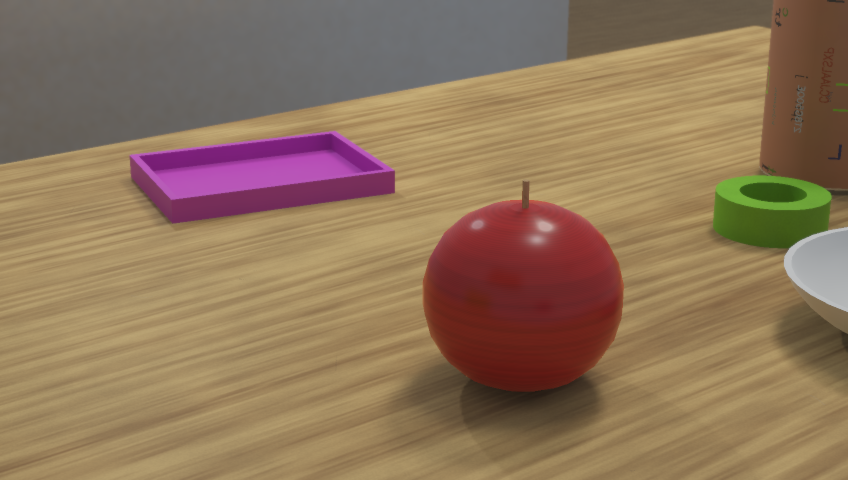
### What is the distance between the camera and the tray at (259, 176)?
0.754 m

### Compute the depth of point (386, 357) in camera coordinates.
0.542 m

### Tell me how far into the scene point (572, 6) sits, measured from the camera.
4.863 m

### What depth does the camera see point (636, 43) at?
4.277 m

### Work out how far point (537, 197) is from the camera's viewpoint.
0.731 m

### Do you think point (299, 199) or point (665, 142) is closer to the camera?
point (299, 199)

### Please compute the straight-line distance between point (636, 43) and the tray at (259, 176).
3.645 m

